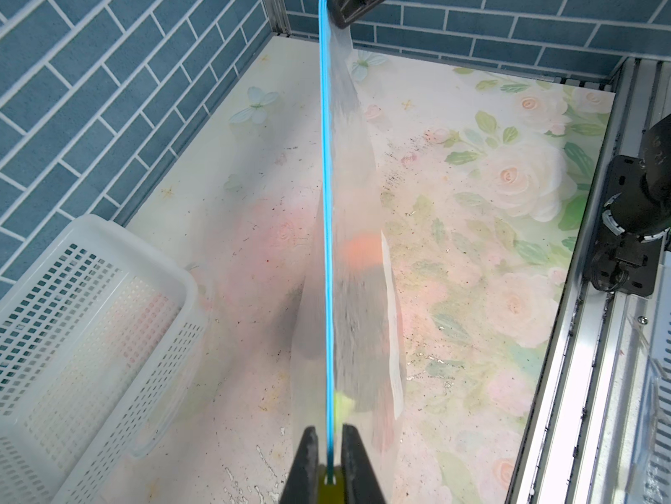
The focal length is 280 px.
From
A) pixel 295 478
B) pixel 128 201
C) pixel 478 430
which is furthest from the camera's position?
pixel 128 201

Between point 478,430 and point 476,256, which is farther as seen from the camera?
point 476,256

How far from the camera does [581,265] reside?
389 millimetres

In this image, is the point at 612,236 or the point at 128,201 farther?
the point at 128,201

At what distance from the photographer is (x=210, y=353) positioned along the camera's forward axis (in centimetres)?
40.7

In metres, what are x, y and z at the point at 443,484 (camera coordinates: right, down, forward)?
(0.124, 0.247, 0.304)

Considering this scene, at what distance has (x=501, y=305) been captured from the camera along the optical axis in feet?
1.249

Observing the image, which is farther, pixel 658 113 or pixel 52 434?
pixel 658 113

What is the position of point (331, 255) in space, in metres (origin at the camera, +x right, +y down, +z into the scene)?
(-0.001, 0.002, 0.095)

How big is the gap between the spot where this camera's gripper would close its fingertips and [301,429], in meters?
0.303

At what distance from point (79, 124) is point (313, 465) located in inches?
23.72

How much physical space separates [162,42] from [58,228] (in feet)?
1.172

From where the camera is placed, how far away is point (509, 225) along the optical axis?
429 millimetres

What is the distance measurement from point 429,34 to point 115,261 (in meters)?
0.735

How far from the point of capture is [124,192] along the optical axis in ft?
1.776

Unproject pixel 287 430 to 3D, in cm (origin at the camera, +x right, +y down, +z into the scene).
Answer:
(-6.2, 21.6, 34.8)

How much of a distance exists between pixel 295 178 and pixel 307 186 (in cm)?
3.0

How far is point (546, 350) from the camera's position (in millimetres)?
361

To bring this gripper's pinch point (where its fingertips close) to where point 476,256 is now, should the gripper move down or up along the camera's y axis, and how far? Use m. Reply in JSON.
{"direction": "up", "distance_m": 0.049}

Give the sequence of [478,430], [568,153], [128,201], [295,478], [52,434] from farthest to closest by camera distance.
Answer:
[128,201] → [568,153] → [52,434] → [478,430] → [295,478]

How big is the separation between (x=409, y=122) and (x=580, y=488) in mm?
536

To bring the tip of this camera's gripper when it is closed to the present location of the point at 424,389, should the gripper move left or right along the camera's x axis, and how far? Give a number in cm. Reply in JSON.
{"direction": "right", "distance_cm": 11.6}

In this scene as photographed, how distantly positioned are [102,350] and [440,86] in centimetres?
72.5

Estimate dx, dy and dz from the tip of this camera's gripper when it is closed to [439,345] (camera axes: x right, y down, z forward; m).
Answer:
(0.141, 0.059, 0.280)

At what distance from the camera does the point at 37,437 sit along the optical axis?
0.372 meters

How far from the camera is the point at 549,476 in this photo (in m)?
0.297

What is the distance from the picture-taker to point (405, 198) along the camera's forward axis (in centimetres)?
47.5
